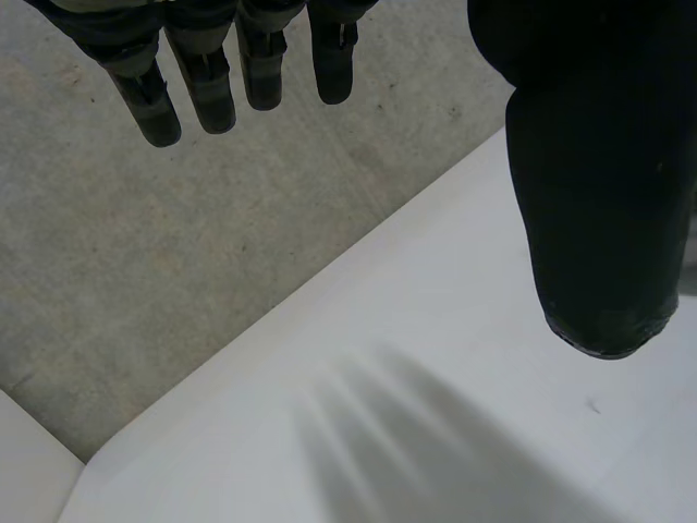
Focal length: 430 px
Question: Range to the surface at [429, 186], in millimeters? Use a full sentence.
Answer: The camera is separated from the surface at [429, 186] by 713 mm.

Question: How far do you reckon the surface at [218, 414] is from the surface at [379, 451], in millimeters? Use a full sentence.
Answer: Taking depth into account, the surface at [218, 414] and the surface at [379, 451] are 245 mm apart.

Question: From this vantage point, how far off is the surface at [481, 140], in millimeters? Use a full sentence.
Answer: The surface at [481, 140] sits 747 mm from the camera.

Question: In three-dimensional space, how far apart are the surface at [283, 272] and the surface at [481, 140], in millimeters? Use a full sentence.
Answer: The distance of the surface at [283, 272] from the surface at [481, 140] is about 415 mm.

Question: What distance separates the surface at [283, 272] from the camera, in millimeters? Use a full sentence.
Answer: The depth of the surface at [283, 272] is 661 mm.

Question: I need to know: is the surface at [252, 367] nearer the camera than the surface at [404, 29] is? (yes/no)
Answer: yes

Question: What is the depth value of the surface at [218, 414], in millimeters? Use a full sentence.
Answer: The depth of the surface at [218, 414] is 430 mm.

